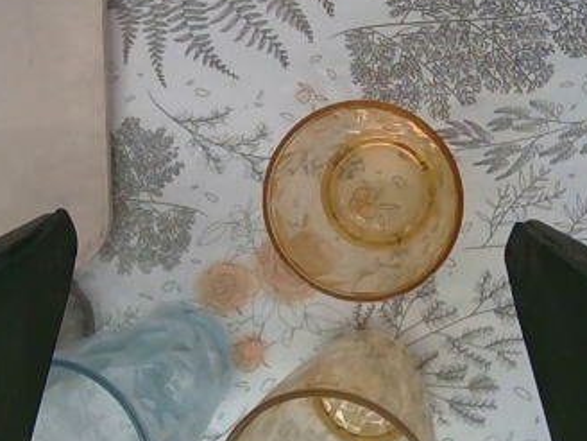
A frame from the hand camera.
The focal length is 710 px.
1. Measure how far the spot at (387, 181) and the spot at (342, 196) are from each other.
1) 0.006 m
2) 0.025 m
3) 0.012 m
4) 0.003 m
2
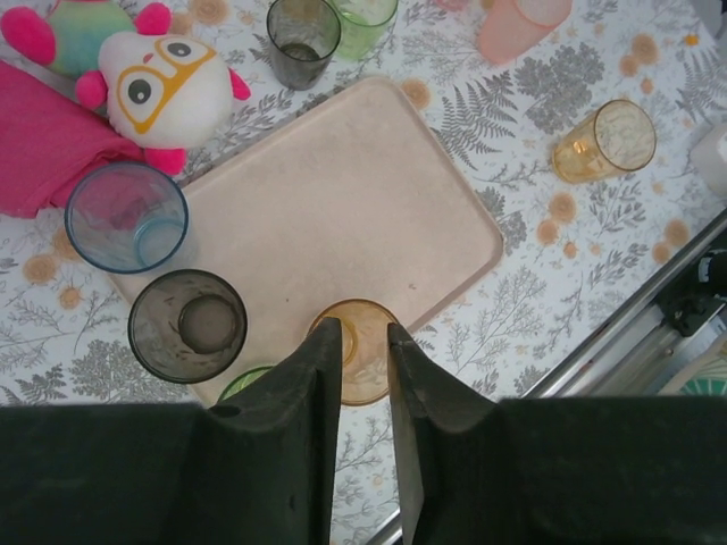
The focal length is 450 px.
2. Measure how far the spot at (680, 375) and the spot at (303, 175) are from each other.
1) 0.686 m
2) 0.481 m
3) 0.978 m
2
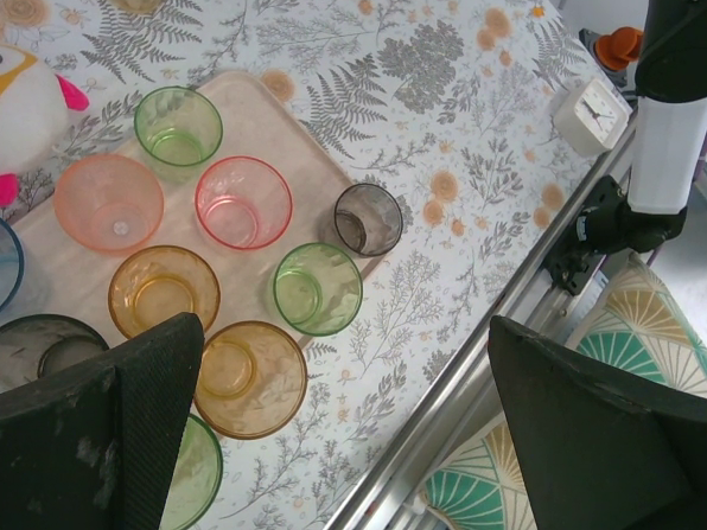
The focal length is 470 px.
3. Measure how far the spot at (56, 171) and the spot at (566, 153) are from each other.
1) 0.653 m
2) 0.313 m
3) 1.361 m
1
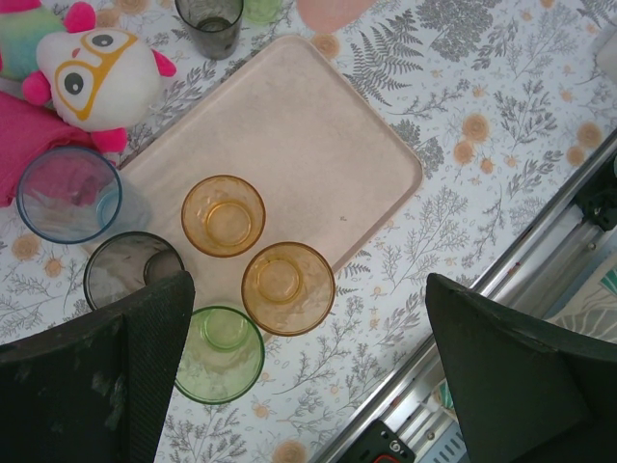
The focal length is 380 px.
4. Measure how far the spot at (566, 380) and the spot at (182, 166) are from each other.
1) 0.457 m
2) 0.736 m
1
